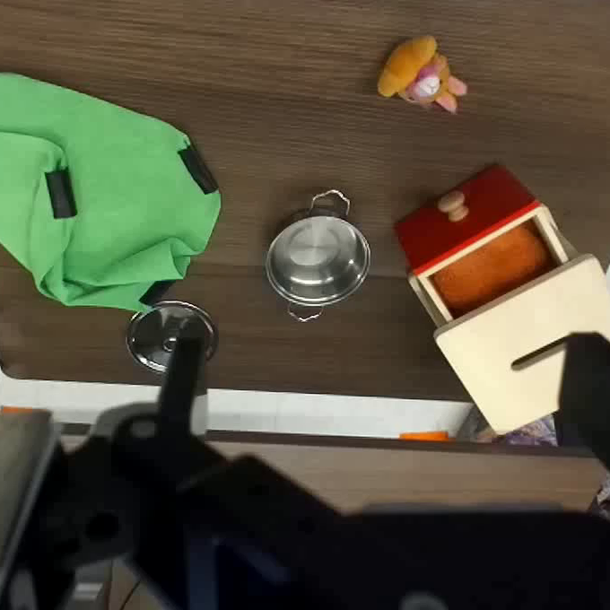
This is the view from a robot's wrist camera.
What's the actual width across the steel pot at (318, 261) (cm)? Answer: 9.7 cm
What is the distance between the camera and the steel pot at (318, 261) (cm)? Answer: 64.0 cm
